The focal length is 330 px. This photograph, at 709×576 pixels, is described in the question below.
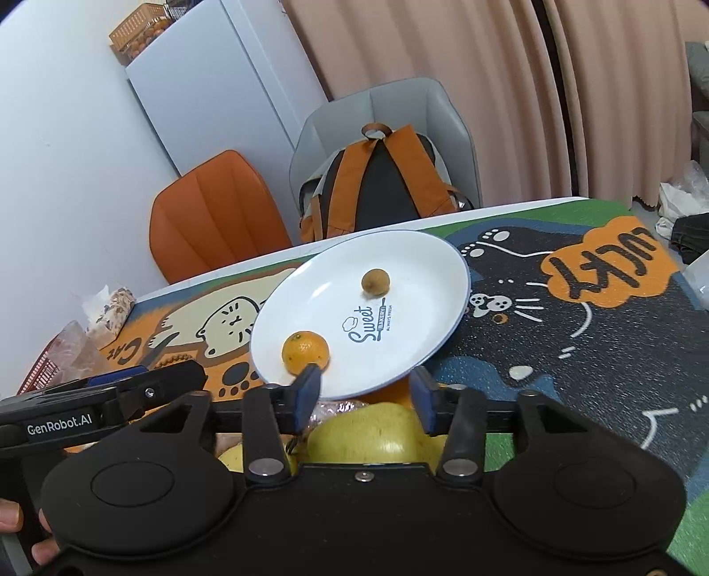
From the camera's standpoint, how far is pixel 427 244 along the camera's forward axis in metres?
0.31

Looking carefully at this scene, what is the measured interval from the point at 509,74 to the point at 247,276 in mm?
1285

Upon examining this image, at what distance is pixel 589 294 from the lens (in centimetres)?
23.7

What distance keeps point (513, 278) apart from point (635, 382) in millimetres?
152

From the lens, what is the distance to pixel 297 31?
104.5 cm

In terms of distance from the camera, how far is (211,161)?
3.221 ft

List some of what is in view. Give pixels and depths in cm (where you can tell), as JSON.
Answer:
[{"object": "mandarin", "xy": [305, 352], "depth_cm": 26.1}, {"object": "red basket", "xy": [42, 368]}, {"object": "small brown round fruit", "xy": [375, 282], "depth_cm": 31.7}, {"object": "white plate", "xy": [426, 262], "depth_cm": 31.2}]

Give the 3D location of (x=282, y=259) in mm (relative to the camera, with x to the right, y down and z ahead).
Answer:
(-124, -50, 492)

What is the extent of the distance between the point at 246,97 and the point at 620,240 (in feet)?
3.43

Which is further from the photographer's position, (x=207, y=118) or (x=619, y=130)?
(x=619, y=130)

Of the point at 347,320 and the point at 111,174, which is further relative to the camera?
the point at 111,174

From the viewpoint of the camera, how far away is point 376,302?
1.062 ft

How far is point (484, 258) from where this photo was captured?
325 mm

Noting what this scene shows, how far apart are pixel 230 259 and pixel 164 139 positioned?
549mm

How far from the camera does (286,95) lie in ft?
2.86

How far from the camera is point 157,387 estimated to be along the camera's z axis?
0.450 ft

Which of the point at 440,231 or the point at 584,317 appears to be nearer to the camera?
the point at 584,317

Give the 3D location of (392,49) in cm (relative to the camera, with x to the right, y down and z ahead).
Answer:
(11.4, -98.4, 107.9)
